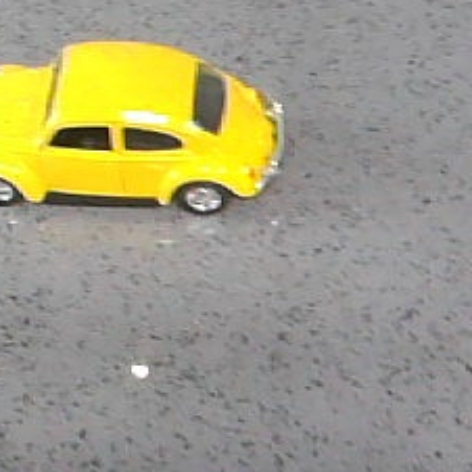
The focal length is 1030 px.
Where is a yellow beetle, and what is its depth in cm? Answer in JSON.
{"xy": [126, 120], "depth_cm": 31.2}
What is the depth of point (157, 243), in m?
0.333
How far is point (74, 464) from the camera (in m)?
0.295
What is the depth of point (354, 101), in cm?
35.7
